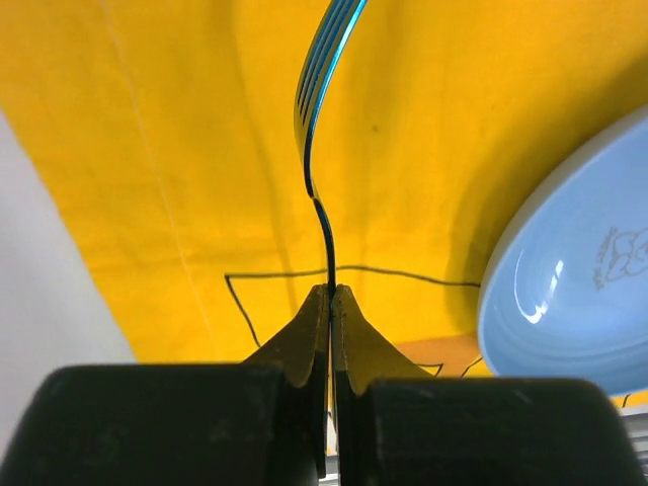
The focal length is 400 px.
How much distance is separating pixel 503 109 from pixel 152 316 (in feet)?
0.614

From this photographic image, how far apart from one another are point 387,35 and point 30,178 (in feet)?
0.469

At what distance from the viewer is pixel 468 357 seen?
0.250 metres

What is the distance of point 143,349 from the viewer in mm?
212

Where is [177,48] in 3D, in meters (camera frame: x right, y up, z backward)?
(-0.050, 0.065, -0.130)

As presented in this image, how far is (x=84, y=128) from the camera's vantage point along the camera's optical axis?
0.464ft

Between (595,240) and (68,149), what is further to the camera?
(595,240)

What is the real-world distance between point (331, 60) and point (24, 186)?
0.130 m

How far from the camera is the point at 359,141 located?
156 millimetres

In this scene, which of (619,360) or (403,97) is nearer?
(403,97)

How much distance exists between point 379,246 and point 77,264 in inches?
5.40

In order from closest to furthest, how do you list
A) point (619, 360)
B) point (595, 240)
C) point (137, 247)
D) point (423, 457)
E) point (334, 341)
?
point (423, 457) < point (334, 341) < point (137, 247) < point (595, 240) < point (619, 360)

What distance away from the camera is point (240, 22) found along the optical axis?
128 mm

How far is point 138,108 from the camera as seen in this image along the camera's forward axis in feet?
0.458

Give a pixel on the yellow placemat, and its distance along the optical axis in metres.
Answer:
[152,152], 0.149 metres

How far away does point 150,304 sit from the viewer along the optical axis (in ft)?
0.636

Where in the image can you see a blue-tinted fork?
(322, 91)

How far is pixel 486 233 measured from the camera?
192 mm

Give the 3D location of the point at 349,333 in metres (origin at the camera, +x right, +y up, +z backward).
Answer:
(0.005, -0.022, -0.095)
